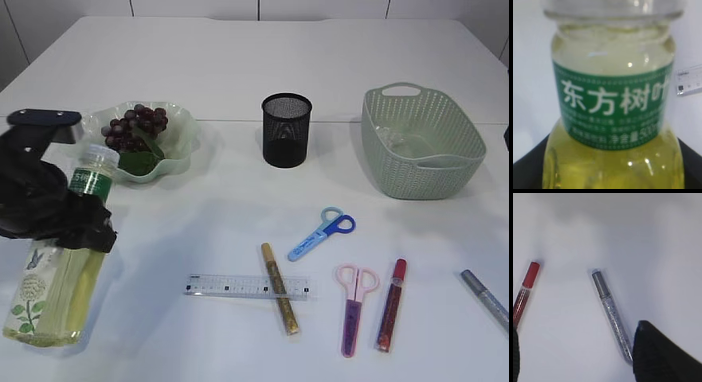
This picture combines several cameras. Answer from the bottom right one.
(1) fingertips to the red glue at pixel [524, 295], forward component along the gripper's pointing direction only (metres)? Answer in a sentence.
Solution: Along the tool axis, the red glue at pixel [524, 295] sits beyond the tool tip by 0.195 m.
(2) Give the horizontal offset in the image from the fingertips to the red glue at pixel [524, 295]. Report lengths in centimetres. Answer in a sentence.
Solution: The off-center distance of the red glue at pixel [524, 295] from the gripper centerline is 6.2 cm to the left.
